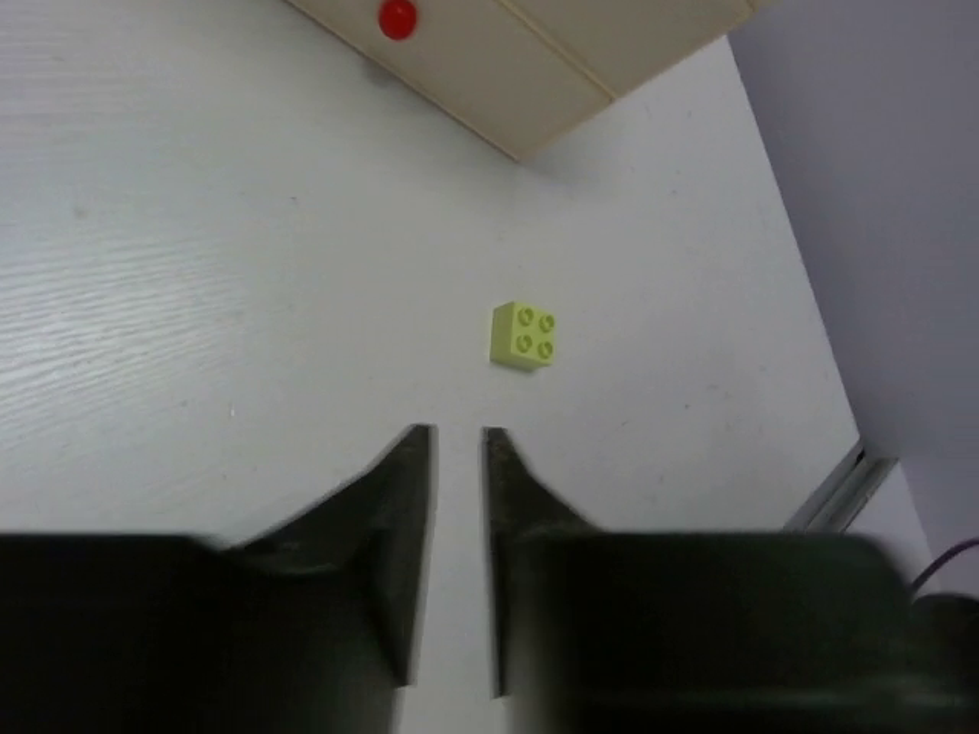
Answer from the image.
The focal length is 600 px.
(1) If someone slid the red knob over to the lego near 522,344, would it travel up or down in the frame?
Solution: down
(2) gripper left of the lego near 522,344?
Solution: Yes.
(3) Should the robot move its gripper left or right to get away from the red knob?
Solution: right
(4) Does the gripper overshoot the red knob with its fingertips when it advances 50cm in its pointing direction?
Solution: Yes.
